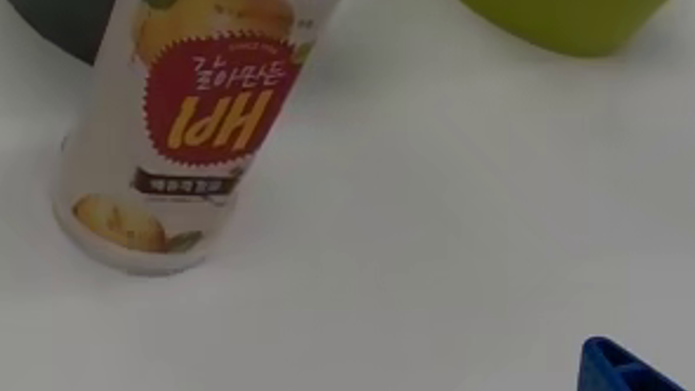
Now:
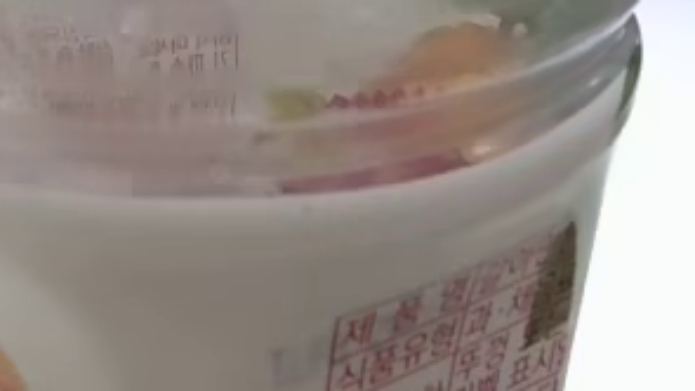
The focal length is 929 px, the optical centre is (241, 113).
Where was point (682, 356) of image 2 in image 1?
[690, 252]
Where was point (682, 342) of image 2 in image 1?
out of view
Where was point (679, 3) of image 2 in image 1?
out of view
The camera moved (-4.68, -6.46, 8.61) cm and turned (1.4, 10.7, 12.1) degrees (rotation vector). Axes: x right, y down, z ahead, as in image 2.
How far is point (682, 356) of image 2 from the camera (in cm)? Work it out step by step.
Same point in image 1: (690, 252)
Lens distortion: small
With the camera's turn undone = (690, 252) rotated by (-1.4, -10.7, -12.1) degrees = (513, 191)
Disparity in x = 513 - 682 = -169 px
Pixels from centre = 513 - 241 = 272 px
Depth = (focal length * move right - pixels from centre * move ahead) / disparity = (929 * (-4.68) - 272 * 8.61) / (-169) = (-4347.72 - 2341.92) / (-169) = -6689.64 / (-169) = 39.6 cm
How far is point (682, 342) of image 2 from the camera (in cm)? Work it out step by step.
Same point in image 1: out of view, so can't triangulate
Estimated depth ≈ 40.8 cm
